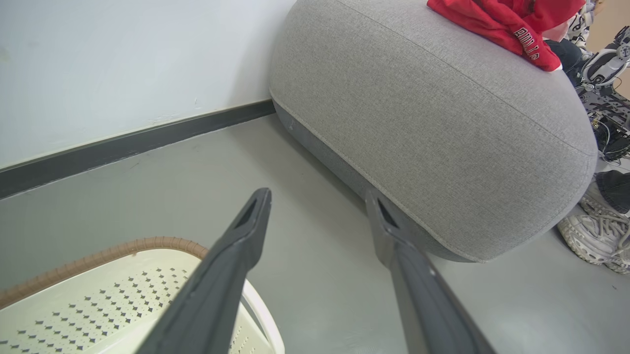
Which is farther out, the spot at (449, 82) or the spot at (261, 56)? The spot at (261, 56)
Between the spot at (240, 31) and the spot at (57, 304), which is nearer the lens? The spot at (57, 304)
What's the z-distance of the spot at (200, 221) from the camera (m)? About 0.405m
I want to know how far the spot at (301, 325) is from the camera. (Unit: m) About 0.361m
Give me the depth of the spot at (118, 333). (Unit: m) About 0.267m
